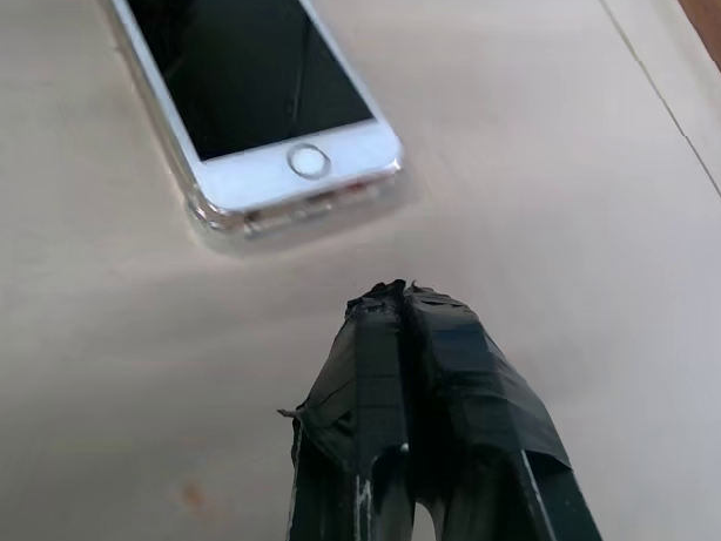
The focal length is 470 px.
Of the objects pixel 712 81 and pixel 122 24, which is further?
pixel 712 81

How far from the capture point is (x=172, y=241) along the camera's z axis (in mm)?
115

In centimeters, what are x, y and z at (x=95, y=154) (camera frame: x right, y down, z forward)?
(-6.8, -3.0, 11.7)

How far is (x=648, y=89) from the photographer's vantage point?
8.20 inches

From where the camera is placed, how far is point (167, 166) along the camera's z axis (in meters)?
0.121

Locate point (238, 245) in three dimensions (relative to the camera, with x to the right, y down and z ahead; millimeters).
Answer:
(-31, -6, 118)

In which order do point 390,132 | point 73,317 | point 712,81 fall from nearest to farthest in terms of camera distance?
point 73,317 < point 390,132 < point 712,81

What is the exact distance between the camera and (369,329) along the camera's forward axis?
0.074 m

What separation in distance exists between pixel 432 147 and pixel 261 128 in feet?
0.182

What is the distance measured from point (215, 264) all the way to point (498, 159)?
0.099 meters

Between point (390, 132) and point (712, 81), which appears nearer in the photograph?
point (390, 132)

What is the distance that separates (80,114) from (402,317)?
10.3 centimetres

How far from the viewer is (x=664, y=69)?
208 millimetres

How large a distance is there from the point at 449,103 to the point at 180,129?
0.089 meters

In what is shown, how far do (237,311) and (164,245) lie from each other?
0.98 inches

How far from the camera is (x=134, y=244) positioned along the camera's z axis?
0.112m

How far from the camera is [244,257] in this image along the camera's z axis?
0.118 m

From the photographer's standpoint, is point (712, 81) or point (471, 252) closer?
point (471, 252)

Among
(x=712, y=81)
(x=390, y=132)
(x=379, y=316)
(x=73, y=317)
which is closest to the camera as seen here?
(x=379, y=316)

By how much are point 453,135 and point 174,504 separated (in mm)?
129

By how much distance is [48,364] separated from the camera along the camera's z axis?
0.098 meters

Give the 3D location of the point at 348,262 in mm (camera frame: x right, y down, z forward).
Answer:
(-3, -2, 125)

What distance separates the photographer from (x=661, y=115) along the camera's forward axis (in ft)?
0.668
